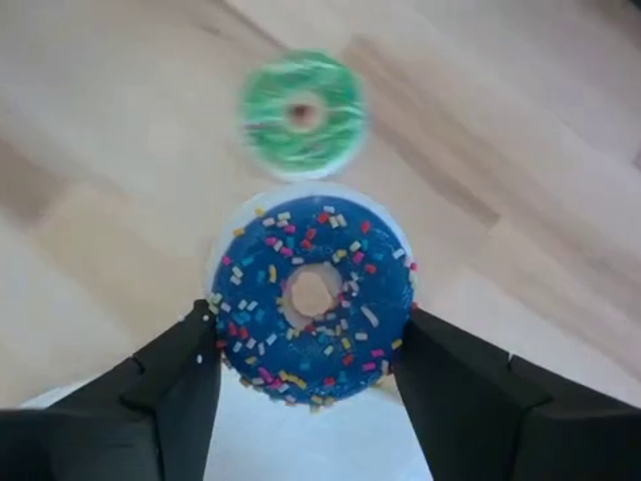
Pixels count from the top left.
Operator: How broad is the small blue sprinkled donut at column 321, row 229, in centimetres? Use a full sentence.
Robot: Edge to edge, the small blue sprinkled donut at column 321, row 229 spans 4.4 centimetres.
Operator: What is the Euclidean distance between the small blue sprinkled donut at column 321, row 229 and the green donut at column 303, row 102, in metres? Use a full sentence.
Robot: The distance from the small blue sprinkled donut at column 321, row 229 to the green donut at column 303, row 102 is 0.084 metres.
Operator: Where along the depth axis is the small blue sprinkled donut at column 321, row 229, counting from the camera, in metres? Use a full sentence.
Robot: In camera coordinates, the small blue sprinkled donut at column 321, row 229 has a depth of 0.090 metres.
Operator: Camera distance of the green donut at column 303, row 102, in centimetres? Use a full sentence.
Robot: From where the picture was taken, the green donut at column 303, row 102 is about 15.9 centimetres away.
